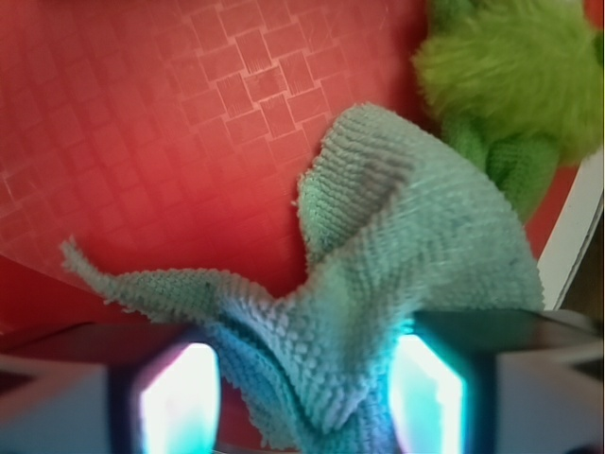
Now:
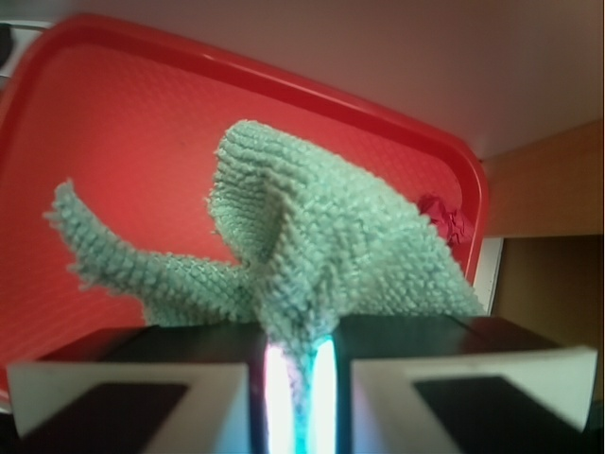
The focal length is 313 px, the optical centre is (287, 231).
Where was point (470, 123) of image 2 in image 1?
out of view
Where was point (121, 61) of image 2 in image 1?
out of view
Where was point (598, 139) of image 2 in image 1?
out of view
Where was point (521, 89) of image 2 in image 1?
out of view
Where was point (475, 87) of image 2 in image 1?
out of view
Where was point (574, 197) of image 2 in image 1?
out of view
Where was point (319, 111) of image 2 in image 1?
out of view
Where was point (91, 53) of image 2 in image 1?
out of view
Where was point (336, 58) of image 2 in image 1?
out of view
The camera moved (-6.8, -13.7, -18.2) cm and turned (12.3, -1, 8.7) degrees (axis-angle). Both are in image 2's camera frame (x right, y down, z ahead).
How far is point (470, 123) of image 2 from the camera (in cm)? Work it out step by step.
Match in image 1: out of view, so can't triangulate
Depth ≈ 24.7 cm
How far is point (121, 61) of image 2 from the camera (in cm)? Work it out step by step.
Match in image 1: out of view, so can't triangulate
Depth ≈ 24.6 cm
